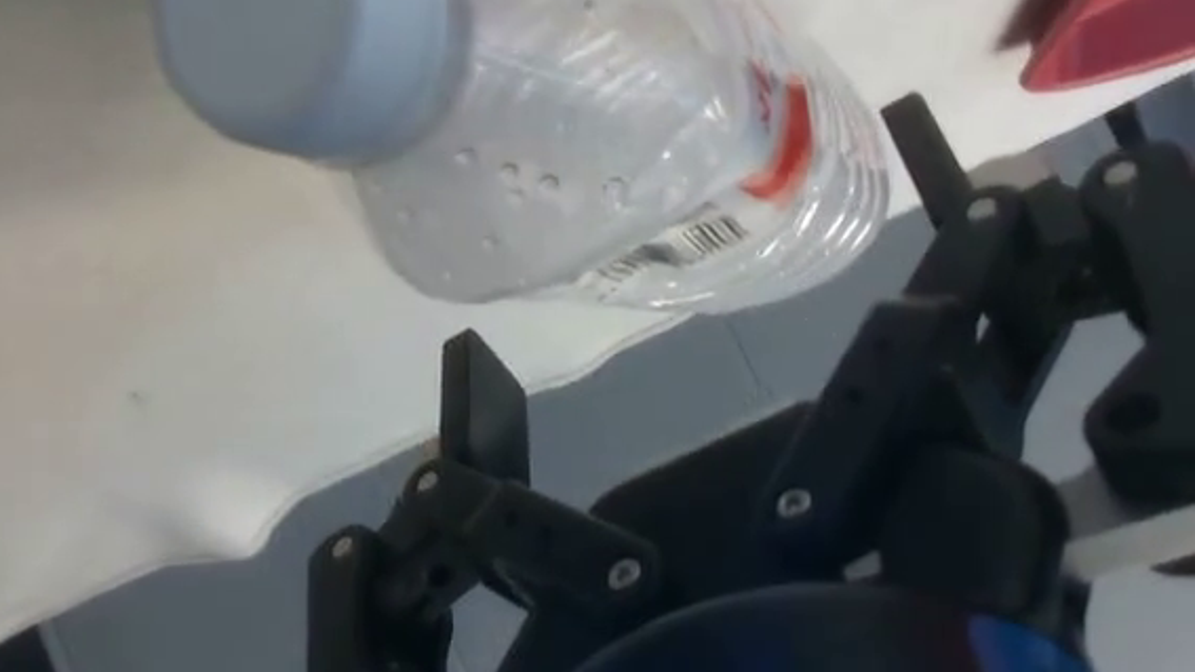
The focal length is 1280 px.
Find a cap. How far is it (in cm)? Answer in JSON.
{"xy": [312, 24], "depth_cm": 14.3}
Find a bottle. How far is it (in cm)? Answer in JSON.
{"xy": [584, 150], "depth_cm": 17.9}
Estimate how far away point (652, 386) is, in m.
1.208
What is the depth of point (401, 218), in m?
0.185
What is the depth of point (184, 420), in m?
0.445
